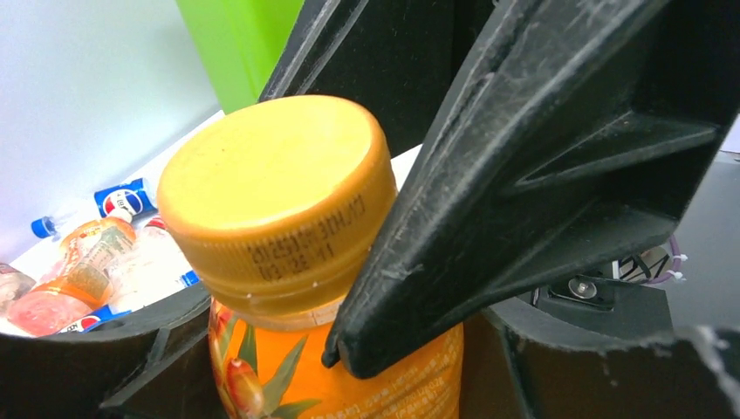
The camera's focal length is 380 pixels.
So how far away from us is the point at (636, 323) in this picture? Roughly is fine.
41 cm
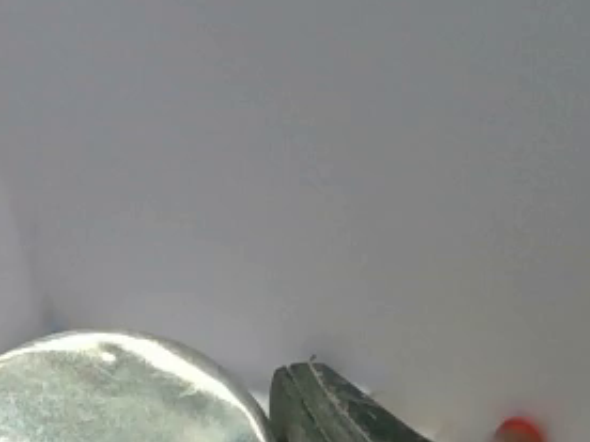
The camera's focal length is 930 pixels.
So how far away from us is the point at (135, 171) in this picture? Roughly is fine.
91 cm
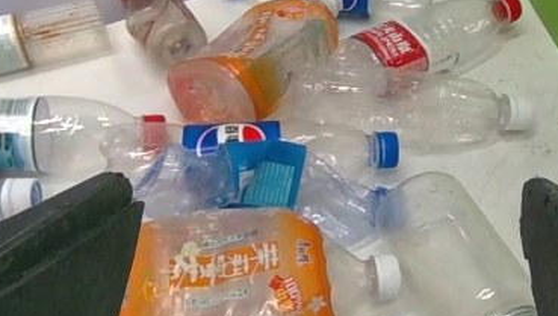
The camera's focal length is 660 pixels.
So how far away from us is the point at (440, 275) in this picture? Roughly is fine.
42 cm
